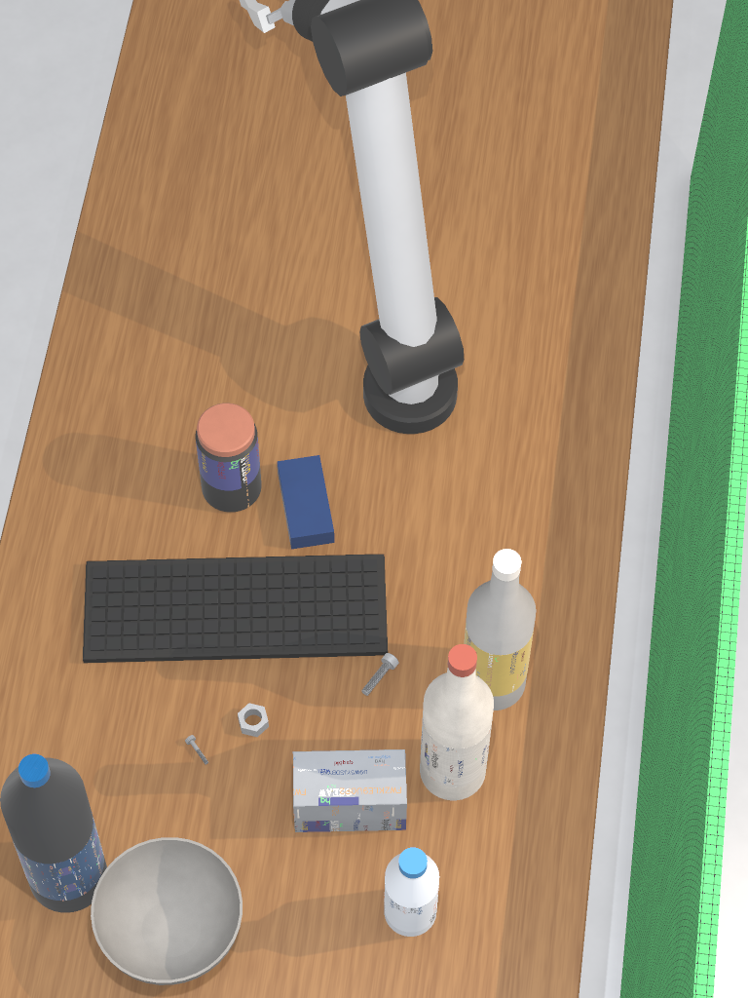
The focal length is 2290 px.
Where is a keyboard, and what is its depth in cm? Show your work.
Location: (235, 608)
Endpoints: (83, 612), (385, 604)
Apparent size = √((385 - 83)² + (612 - 604)²) = 302 px
Physical size ≈ 35.8 cm
Depth = focal length × physical size / apparent size = 2290 × 35.8 / 302 = 271.5 cm
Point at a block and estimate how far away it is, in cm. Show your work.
Location: (305, 502)
Endpoints: (298, 458), (313, 545)
Apparent size = √((313 - 298)² + (545 - 458)²) = 88 px
Physical size ≈ 11.2 cm
Depth = focal length × physical size / apparent size = 2290 × 11.2 / 88 = 291.5 cm
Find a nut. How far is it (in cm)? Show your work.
Location: (253, 711)
Endpoints: (249, 703), (257, 735)
Apparent size = √((257 - 249)² + (735 - 703)²) = 33 px
Physical size ≈ 3.9 cm
Depth = focal length × physical size / apparent size = 2290 × 3.9 / 33 = 270.6 cm
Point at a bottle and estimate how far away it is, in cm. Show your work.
Location: (502, 630)
Endpoints: (466, 625), (531, 633)
Apparent size = √((531 - 466)² + (633 - 625)²) = 65 px
Physical size ≈ 7.3 cm
Depth = focal length × physical size / apparent size = 2290 × 7.3 / 65 = 257.2 cm
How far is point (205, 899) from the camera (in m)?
2.539
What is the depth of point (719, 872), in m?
2.348
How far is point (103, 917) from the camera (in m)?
2.498
